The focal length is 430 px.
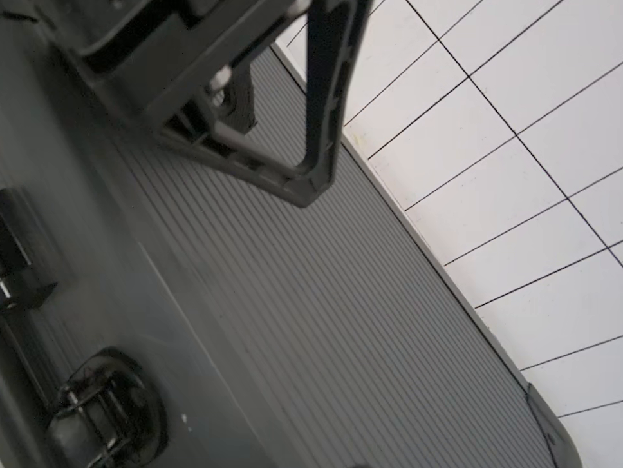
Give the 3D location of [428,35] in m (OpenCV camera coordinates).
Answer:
(0.127, -0.213, 0.562)

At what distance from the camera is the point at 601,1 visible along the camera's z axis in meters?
0.503

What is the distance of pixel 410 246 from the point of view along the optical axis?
26.9 centimetres

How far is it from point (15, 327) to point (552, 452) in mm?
260

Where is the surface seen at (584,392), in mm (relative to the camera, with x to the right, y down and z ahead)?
(283, 161, 561)

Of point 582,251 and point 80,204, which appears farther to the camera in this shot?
point 582,251

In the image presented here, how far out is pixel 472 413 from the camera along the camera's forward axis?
0.218 meters

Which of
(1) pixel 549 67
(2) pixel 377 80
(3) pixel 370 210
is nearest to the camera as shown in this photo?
(3) pixel 370 210

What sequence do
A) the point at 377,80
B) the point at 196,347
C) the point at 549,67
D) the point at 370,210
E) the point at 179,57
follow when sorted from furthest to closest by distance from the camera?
the point at 377,80
the point at 549,67
the point at 370,210
the point at 196,347
the point at 179,57

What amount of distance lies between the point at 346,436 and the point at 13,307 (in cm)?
11.6

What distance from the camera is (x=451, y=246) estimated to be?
0.588 meters

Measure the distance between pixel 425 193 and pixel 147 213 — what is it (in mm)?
499

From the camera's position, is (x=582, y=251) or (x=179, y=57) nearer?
(x=179, y=57)

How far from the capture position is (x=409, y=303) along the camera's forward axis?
229 millimetres

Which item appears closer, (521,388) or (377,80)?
(521,388)

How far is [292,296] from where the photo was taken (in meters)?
0.162

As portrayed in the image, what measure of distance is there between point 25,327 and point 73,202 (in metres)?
0.053

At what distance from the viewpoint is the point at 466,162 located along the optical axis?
1.868 ft

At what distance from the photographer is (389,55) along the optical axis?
0.581 m

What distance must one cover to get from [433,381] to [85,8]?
19.0 centimetres

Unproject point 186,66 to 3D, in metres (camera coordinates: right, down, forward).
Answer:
(-0.026, -0.033, 0.089)

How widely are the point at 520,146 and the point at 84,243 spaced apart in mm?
520

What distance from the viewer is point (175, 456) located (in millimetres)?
119
